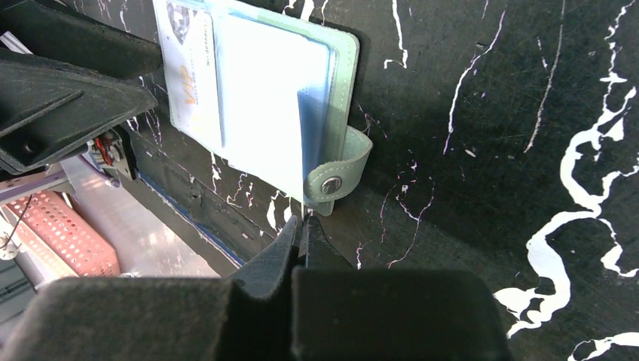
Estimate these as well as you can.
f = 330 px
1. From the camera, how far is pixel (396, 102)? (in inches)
6 inches.
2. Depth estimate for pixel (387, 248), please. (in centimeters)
18 centimeters.
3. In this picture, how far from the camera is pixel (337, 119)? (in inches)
6 inches.
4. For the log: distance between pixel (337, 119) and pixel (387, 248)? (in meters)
0.08 meters.
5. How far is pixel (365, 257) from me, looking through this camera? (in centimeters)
20 centimeters.
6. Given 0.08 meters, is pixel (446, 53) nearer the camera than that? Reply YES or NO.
NO.
